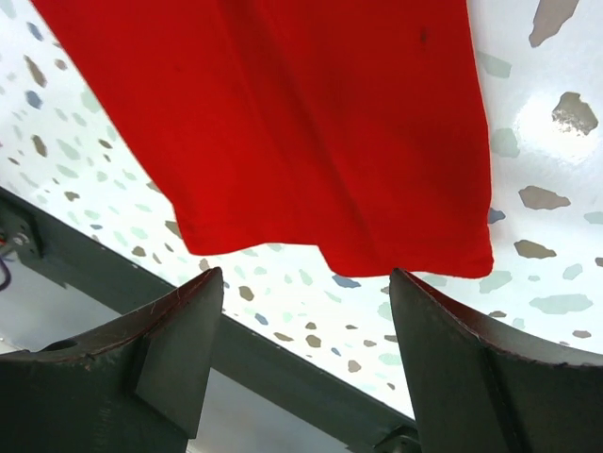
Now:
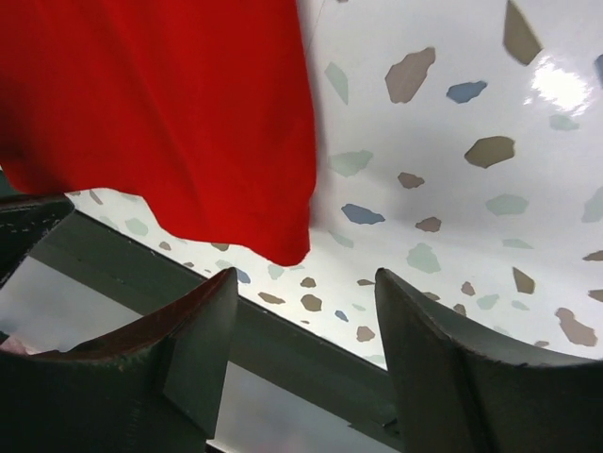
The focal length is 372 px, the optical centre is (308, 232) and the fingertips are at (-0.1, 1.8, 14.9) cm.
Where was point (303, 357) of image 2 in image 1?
[308, 385]
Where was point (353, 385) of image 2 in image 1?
[348, 410]
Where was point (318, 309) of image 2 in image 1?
[318, 346]
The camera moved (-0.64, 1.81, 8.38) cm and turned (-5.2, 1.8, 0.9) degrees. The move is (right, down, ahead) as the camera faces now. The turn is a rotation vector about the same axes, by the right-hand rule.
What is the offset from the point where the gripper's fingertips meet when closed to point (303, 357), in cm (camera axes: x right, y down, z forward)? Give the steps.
In image 1: (308, 385)
Lens distortion: small
Without the rotation = (308, 385) rotated by (5.2, -1.8, -0.9) degrees = (299, 347)
Disparity in y = 347 - 357 = -10 px
Pixels from centre = 347 - 232 = 115 px
Depth = (focal length * move down - pixels from centre * move ahead) / disparity = (372 * 1.81 - 115 * 8.38) / (-10) = (673.32 - 963.7) / (-10) = -290.38 / (-10) = 29.0 cm
Right of the camera = (x - centre x) * depth / focal length = (303 - 308) * 29.0 / 372 = -0.4 cm
Down from the camera = (y - centre y) * depth / focal length = (357 - 232) * 29.0 / 372 = 9.7 cm
From the fingertips = (right, down, depth) - fingertips = (-0.4, 9.7, 29.0) - (-0.1, 1.8, 14.9) = (-0.3, 7.9, 14.1) cm
Between the fingers? no
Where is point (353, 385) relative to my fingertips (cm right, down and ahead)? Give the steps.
In image 1: (348, 410)
Lens distortion: small
Without the rotation = (348, 410) rotated by (5.2, -1.8, -0.9) degrees = (337, 369)
Disparity in x = 337 - 353 = -16 px
Pixels from centre = 337 - 308 = 29 px
Depth = (focal length * move right - pixels from centre * move ahead) / disparity = (372 * (-0.64) - 29 * 8.38) / (-16) = (-238.08 - 243.02) / (-16) = -481.1 / (-16) = 30.1 cm
Right of the camera = (x - centre x) * depth / focal length = (353 - 308) * 30.1 / 372 = 3.6 cm
Down from the camera = (y - centre y) * depth / focal length = (385 - 232) * 30.1 / 372 = 12.4 cm
From the fingertips = (right, down, depth) - fingertips = (3.6, 12.4, 30.1) - (-0.1, 1.8, 14.9) = (3.7, 10.6, 15.2) cm
Between the fingers? no
